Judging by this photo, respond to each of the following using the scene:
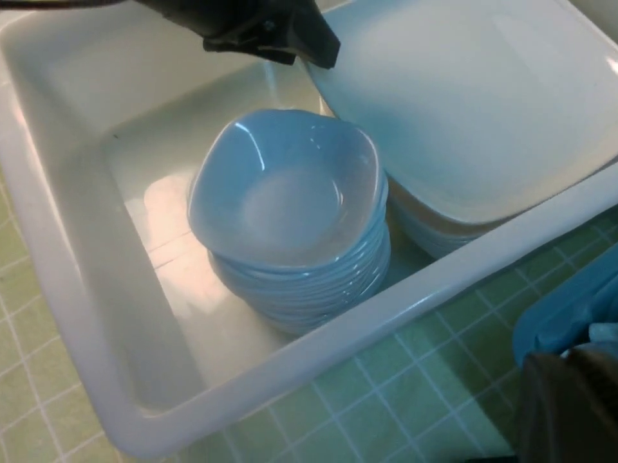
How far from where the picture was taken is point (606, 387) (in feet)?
0.298

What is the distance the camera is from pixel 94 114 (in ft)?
1.878

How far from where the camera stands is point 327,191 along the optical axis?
0.416 meters

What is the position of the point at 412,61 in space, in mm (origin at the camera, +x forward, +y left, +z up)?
(521, -92, 152)

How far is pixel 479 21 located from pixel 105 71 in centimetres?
34.3

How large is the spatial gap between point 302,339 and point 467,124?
0.795ft

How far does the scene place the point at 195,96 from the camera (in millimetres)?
605

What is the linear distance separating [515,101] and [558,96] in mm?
33

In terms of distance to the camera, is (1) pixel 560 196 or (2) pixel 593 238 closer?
(1) pixel 560 196

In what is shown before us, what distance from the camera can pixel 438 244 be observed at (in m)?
0.431

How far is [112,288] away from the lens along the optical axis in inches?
16.20

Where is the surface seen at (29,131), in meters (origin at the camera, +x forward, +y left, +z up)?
(0.444, 0.203, 0.073)

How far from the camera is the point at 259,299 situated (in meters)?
0.399

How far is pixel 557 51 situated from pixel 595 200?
0.196m

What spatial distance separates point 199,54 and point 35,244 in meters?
0.271

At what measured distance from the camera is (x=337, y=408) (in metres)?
0.447

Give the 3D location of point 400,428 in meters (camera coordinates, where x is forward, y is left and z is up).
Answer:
(0.433, -0.069, -0.148)

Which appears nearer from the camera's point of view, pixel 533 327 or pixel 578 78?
pixel 533 327

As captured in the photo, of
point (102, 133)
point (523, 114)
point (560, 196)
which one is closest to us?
point (560, 196)

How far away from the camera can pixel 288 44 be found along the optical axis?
16.57 inches

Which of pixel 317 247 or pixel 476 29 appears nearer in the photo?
pixel 317 247

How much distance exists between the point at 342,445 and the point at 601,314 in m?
0.212

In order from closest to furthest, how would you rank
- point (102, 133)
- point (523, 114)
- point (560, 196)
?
point (560, 196) < point (523, 114) < point (102, 133)
